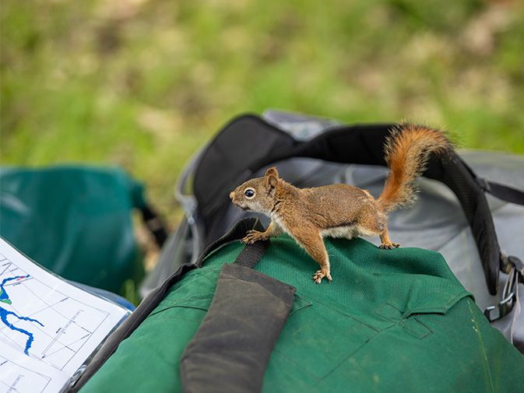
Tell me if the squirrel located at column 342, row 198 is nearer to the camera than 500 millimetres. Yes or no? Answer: no
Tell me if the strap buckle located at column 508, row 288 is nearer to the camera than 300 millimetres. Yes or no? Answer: no
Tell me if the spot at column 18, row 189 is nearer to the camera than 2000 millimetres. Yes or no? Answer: yes
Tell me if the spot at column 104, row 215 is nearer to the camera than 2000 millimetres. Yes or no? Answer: yes
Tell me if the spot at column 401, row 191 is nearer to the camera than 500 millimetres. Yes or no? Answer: no
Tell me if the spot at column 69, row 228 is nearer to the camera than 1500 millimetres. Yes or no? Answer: yes
